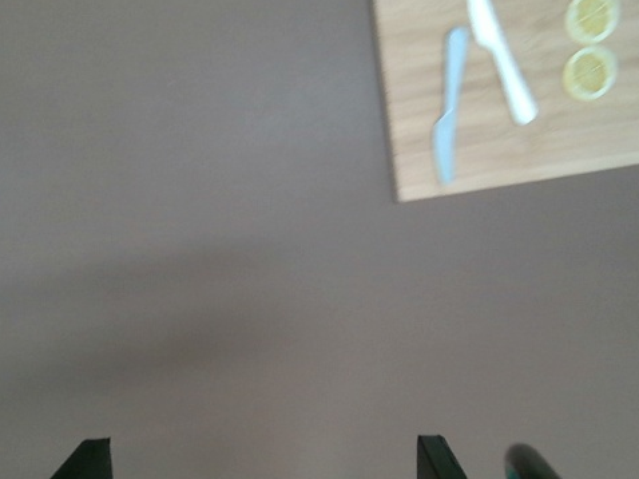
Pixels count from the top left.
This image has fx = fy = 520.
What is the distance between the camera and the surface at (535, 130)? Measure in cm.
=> 62.1
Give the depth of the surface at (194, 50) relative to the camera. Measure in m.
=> 0.574
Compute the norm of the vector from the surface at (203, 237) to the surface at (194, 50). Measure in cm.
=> 21.0
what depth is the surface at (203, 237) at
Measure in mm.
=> 603
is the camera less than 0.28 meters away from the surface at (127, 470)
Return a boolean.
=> false
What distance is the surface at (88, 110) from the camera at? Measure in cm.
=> 56.9
